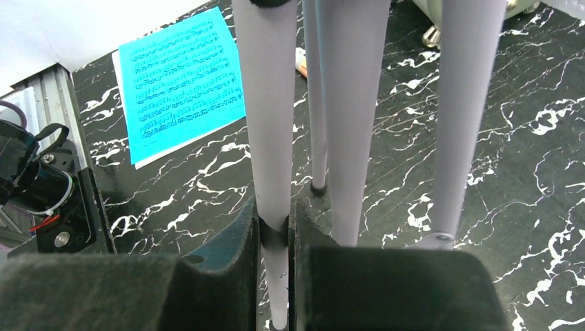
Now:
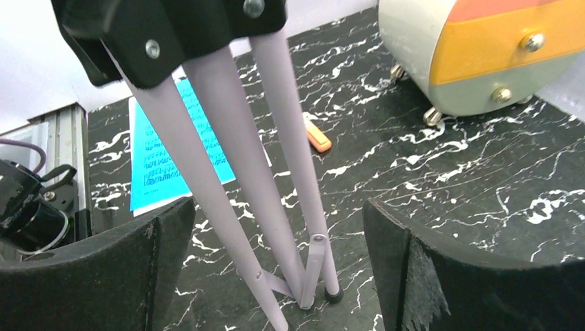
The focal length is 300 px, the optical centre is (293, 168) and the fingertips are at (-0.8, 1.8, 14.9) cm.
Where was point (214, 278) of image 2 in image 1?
[222, 218]
